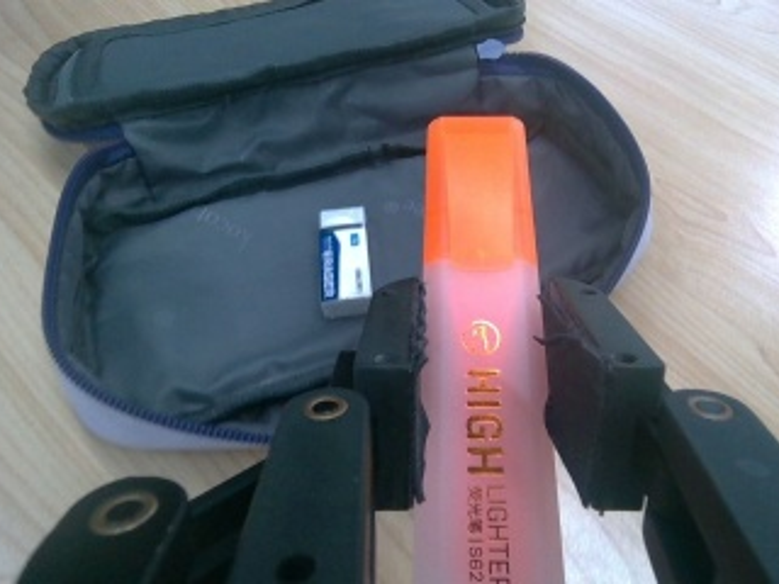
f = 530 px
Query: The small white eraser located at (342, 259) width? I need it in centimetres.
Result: 1.7 centimetres
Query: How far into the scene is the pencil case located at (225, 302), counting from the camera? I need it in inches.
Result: 7.4 inches
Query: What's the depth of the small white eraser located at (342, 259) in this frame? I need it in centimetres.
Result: 19.2 centimetres
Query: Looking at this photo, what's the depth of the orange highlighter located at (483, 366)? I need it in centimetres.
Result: 8.8 centimetres
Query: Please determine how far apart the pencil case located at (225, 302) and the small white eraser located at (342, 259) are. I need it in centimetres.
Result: 4.4 centimetres
